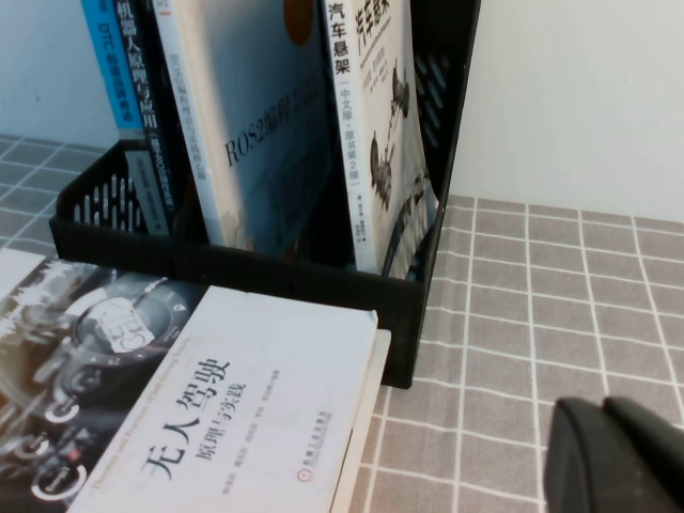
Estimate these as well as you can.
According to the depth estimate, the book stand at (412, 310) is 40 cm from the camera.
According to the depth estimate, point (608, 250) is 59 cm from the camera.
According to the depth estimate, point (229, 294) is 39 cm from the camera.
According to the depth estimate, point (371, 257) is 42 cm from the camera.
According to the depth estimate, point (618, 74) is 56 cm from the camera.
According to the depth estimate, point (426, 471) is 39 cm from the camera.
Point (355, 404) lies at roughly 33 cm from the camera.
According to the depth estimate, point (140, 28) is 40 cm from the camera.
